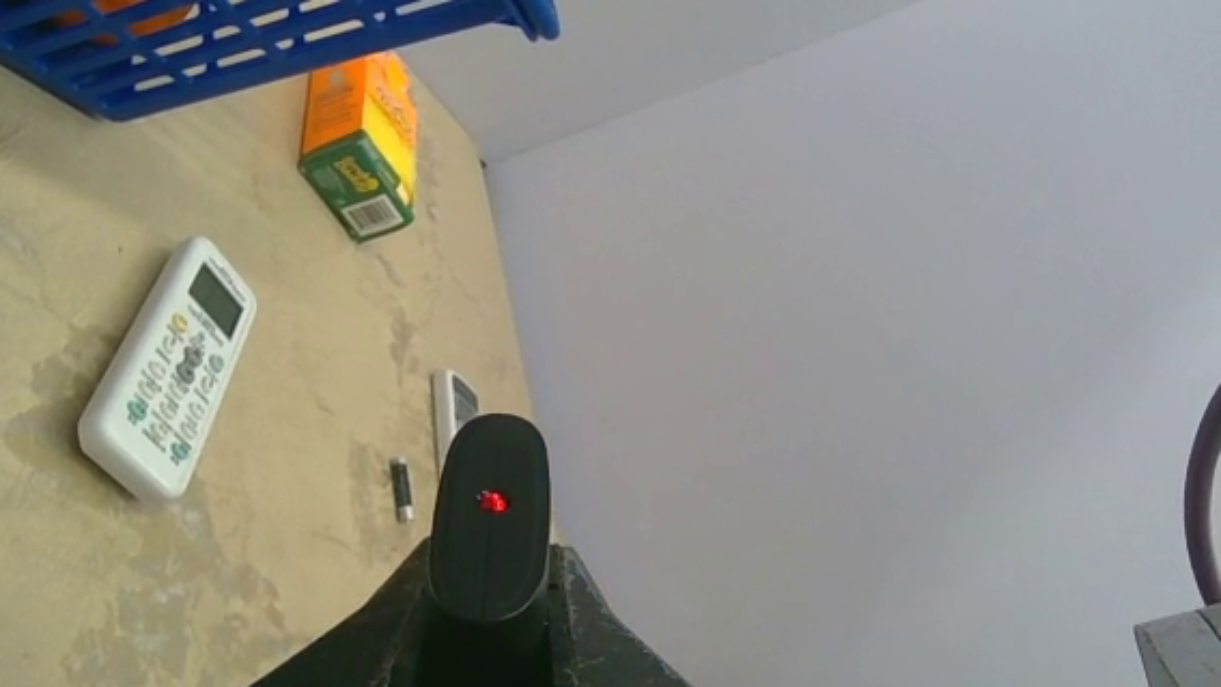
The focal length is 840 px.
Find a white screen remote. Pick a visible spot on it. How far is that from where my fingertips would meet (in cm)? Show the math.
Where the fingertips would meet: pixel (499, 559), depth ≈ 14.8 cm
White screen remote: pixel (151, 412), depth ≈ 32.7 cm
Forward = object depth − fingertip depth = 32.7 − 14.8 = 17.9 cm
Right of the fingertips ≈ -14.6 cm
Down from the fingertips ≈ -2.7 cm
Distance = √(forward² + right² + down²) = √(17.9² + (-14.6)² + (-2.7)²) = 23.3 cm
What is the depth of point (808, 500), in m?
0.82
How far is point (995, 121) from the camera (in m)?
0.83
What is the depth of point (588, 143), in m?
0.98
